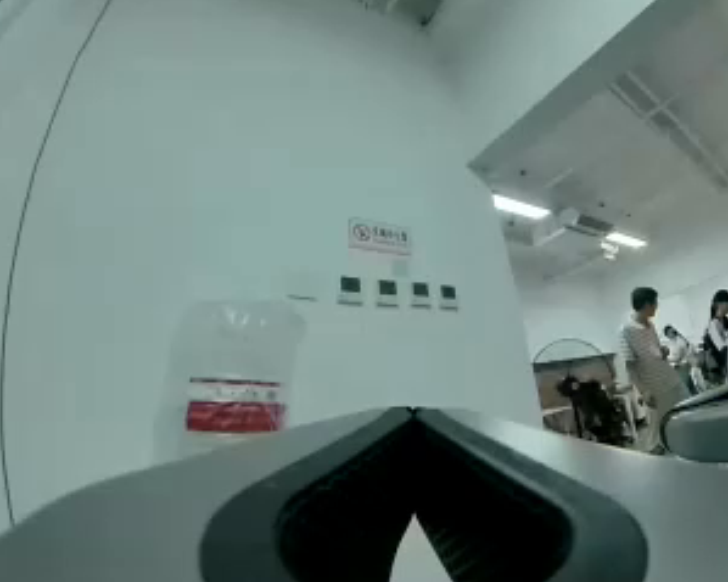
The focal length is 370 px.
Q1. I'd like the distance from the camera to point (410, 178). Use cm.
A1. 153.0

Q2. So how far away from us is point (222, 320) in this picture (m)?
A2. 0.756

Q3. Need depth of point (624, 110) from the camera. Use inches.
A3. 120.4

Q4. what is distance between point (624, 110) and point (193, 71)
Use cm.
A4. 413.6

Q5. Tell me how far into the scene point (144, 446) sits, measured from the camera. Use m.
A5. 0.810

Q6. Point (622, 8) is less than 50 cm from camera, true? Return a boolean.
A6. false

